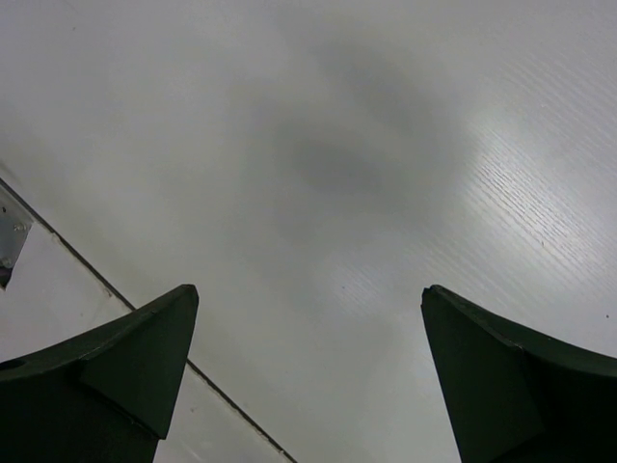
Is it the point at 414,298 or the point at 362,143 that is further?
the point at 414,298

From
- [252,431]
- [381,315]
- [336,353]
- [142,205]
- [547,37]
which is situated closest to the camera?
[547,37]

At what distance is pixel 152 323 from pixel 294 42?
276mm

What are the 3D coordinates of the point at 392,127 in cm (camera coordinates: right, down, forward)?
(6.2, -8.7, 30.5)

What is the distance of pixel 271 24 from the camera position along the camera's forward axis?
1.023 ft

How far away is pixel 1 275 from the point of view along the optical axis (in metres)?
0.474

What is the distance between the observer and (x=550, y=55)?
0.858 feet

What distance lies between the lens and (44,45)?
0.382 meters

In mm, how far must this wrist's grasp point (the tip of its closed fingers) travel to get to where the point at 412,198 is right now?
192

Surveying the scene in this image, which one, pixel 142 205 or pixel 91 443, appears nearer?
pixel 91 443

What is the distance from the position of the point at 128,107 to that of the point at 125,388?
0.353 meters

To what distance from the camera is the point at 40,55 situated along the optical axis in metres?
0.386

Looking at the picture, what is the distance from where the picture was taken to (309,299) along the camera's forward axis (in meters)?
0.366

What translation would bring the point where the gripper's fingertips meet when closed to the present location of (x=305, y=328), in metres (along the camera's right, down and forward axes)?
(-0.008, 0.069, 0.227)

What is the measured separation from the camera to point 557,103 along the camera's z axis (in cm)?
26.8

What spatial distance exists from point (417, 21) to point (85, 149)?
1.146 feet

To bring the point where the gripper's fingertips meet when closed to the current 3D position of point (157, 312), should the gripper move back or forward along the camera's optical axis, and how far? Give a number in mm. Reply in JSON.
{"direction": "back", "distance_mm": 38}

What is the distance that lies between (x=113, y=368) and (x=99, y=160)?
378 millimetres

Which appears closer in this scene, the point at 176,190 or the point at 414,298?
the point at 414,298

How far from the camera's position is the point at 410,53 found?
287 millimetres

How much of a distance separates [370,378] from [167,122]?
31.6cm

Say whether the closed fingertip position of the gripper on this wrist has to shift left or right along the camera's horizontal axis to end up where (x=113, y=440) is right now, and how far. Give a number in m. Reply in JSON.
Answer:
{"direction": "left", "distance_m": 0.044}

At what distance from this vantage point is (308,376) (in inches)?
15.29

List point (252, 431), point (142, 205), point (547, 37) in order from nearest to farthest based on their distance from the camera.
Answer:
point (547, 37), point (142, 205), point (252, 431)

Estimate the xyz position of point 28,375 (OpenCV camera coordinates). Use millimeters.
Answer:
(-49, 24, 64)

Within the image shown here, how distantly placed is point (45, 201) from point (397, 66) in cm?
41.2

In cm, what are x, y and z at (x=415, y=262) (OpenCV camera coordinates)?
(8.6, 2.3, 32.7)
